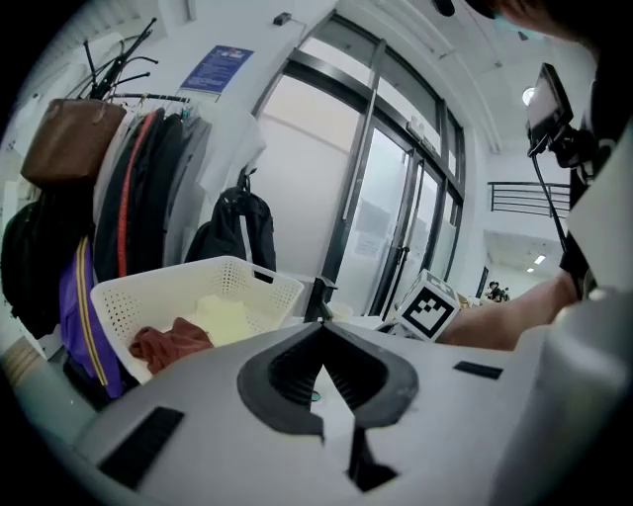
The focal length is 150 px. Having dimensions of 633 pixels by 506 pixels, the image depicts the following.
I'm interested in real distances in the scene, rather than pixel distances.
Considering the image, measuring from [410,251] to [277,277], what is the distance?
1.879m

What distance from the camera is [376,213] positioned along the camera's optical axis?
4.705 feet

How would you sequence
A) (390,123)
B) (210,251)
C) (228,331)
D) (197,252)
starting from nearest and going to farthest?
(228,331), (210,251), (197,252), (390,123)

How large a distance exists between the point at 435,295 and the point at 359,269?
1.357 m

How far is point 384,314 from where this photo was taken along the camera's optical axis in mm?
1739

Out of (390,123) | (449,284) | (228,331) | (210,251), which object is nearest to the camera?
(228,331)

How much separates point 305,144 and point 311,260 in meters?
0.974

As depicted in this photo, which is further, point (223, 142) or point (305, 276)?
point (305, 276)

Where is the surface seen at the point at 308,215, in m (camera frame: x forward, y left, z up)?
(1.186, 0.087, 0.282)

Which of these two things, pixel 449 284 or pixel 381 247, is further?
pixel 449 284

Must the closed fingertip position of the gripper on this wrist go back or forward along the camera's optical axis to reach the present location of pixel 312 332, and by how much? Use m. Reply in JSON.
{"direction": "back", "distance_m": 0.019}

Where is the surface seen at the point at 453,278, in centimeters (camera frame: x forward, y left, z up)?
(227.5, -258.4, -53.0)

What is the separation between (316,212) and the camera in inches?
47.50

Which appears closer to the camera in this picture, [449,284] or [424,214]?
[424,214]

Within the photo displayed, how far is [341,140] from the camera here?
3.883 feet

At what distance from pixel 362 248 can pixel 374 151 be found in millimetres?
1001

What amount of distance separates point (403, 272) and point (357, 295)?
719 millimetres

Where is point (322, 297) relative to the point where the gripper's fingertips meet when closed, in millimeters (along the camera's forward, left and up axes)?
(285, -3, -75)

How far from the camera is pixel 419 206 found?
5.533ft

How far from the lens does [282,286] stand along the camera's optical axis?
15.61 inches

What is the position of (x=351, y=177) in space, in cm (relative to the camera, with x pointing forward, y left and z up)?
(120.2, -28.3, 63.6)

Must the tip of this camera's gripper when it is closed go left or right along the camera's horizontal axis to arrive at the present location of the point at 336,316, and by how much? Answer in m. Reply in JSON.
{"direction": "right", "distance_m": 0.041}

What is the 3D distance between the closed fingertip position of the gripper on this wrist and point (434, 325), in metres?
0.154

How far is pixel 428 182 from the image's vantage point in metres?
1.717

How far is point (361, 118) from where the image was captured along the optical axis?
1.199m

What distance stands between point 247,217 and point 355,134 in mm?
1351

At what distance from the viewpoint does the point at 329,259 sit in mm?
1298
